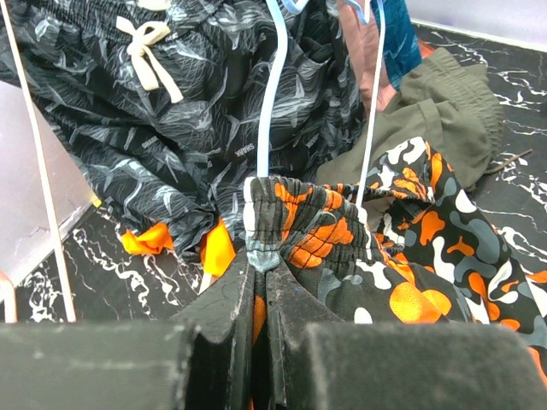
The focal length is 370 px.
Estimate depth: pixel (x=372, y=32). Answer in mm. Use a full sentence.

The image puts pixel (x=372, y=32) at a depth of 502 mm.

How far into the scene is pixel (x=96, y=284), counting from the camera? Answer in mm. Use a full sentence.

Pixel (x=96, y=284) is at a depth of 614 mm.

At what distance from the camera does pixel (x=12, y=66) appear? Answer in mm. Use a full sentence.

Pixel (x=12, y=66) appears at a camera distance of 403 mm.

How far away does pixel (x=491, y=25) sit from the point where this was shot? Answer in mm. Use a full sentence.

Seen from the camera, pixel (x=491, y=25) lies at a depth of 671 mm.

